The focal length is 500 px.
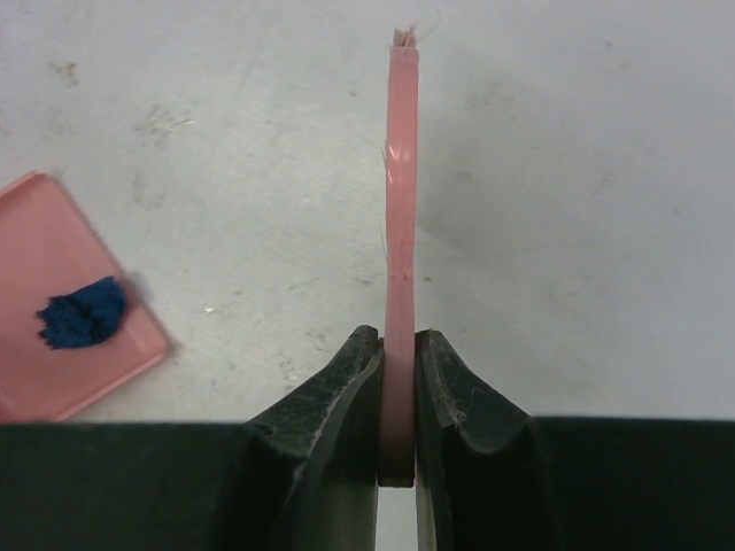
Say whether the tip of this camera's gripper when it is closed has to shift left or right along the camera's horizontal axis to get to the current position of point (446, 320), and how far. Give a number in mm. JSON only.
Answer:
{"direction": "right", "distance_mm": 45}

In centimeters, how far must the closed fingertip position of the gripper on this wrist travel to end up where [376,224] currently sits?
19.4

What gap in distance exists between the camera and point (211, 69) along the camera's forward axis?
333 mm

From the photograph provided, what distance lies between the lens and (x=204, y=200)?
341 millimetres

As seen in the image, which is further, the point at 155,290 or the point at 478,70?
the point at 155,290

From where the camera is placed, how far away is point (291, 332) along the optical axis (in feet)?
1.133

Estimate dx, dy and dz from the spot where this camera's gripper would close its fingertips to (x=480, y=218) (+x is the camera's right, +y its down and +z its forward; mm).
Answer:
(68, -56, 183)

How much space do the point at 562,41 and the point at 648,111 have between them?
0.246 feet

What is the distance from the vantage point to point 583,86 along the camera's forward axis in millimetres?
321

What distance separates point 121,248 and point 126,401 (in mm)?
105

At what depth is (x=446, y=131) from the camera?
1.076ft

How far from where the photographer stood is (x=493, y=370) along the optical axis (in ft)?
1.115

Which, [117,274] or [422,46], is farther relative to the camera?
[117,274]

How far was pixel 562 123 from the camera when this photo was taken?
0.323 metres

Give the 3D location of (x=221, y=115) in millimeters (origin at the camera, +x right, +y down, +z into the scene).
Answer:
(-96, -106, 336)

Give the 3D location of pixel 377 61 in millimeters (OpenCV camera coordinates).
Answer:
(7, -141, 327)

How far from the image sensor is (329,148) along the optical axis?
33.3cm

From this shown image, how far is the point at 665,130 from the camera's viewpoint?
1.049 ft

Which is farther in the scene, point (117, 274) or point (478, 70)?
point (117, 274)

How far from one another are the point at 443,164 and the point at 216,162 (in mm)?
151

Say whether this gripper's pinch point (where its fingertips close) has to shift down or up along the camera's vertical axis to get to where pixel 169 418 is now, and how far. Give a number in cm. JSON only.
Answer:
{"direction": "down", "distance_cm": 8.1}

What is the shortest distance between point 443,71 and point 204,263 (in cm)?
20.4

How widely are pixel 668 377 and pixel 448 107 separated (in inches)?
9.55

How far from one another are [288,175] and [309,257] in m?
0.056

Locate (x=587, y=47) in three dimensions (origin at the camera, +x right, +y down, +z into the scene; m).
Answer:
(0.146, -0.152, 0.318)
